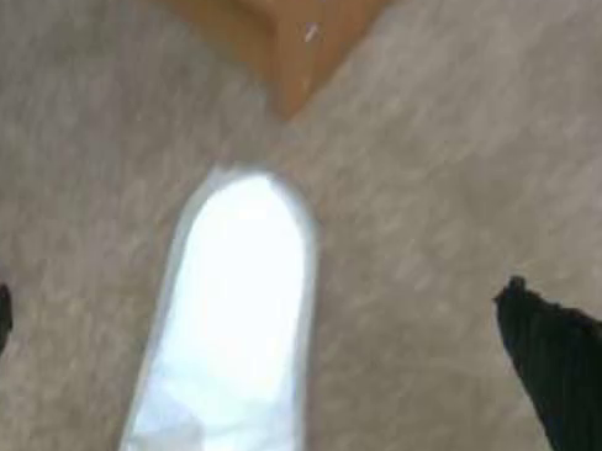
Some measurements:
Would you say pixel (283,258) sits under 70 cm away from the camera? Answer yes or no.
Yes.

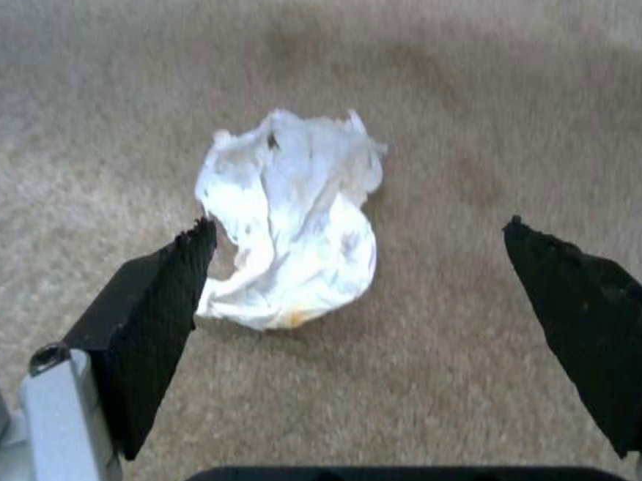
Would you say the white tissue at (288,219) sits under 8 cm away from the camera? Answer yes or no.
No.

